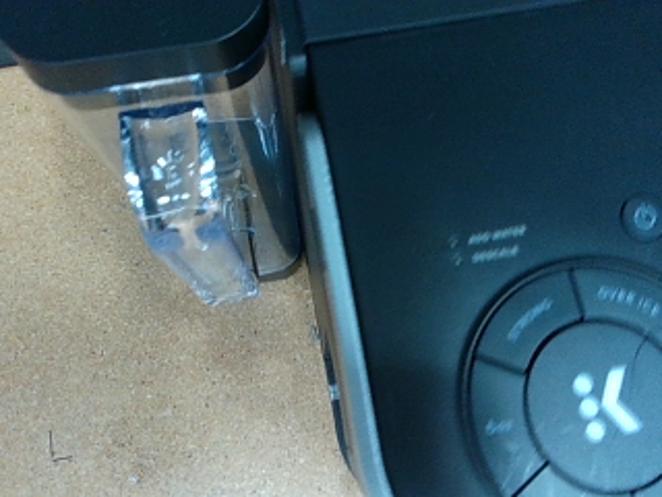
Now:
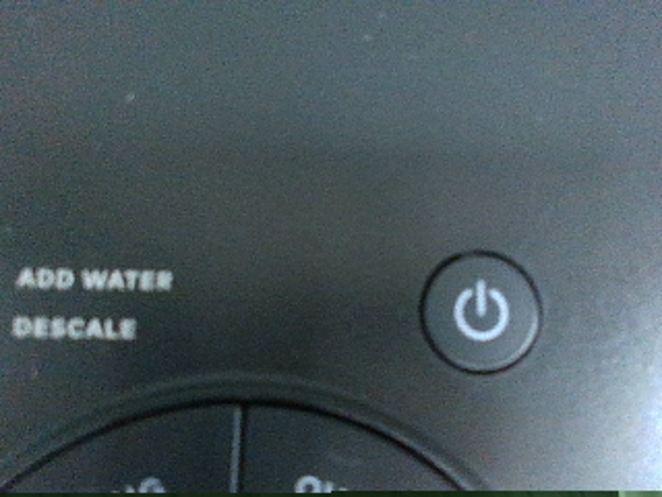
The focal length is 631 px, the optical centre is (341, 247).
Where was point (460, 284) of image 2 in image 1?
[634, 208]
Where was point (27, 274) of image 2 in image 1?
[472, 237]
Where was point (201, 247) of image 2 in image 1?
[532, 214]
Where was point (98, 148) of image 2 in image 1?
[482, 186]
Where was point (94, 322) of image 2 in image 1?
[502, 249]
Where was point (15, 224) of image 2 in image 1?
[462, 220]
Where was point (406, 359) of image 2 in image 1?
[623, 241]
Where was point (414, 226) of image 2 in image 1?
[610, 191]
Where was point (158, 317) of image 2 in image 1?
[525, 243]
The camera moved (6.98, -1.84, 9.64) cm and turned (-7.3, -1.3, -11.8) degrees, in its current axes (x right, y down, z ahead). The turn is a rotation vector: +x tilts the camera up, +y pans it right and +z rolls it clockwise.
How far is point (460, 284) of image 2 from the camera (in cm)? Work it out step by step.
Match in image 1: (634, 208)
Lens distortion: small
With the camera's turn undone = (634, 208) rotated by (7.3, 1.3, 11.8) degrees = (665, 190)
Parallax in x = 665 - 460 = 205 px
Pixels from centre = 665 - 341 = 324 px
Depth = (focal length * move right - pixels from centre * move ahead) / parallax = (631 * 6.98 - 324 * 9.64) / 205 = (4404.38 - 3123.36) / 205 = 1281.02 / 205 = 6.2 cm
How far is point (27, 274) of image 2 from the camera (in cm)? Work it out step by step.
Match in image 1: (472, 237)
Lens distortion: small
With the camera's turn undone = (472, 237) rotated by (7.3, 1.3, 11.8) degrees = (496, 185)
Parallax in x = 496 - 27 = 469 px
Pixels from centre = 496 - 341 = 155 px
Depth = (focal length * move right - pixels from centre * move ahead) / parallax = (631 * 6.98 - 155 * 9.64) / 469 = (4404.38 - 1494.2) / 469 = 2910.18 / 469 = 6.2 cm
